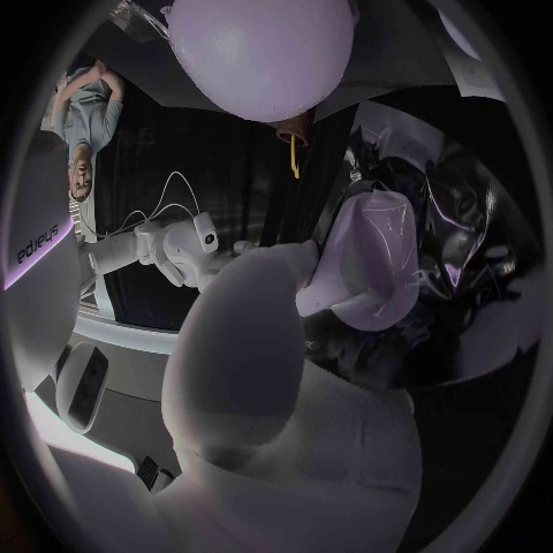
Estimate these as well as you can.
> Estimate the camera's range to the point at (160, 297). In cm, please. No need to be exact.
117
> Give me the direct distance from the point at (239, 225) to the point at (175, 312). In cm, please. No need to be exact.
89
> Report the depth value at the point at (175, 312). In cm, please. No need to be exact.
127
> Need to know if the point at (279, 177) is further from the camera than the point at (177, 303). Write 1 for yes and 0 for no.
0
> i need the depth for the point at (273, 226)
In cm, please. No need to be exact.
123
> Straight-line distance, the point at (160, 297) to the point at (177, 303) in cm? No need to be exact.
17
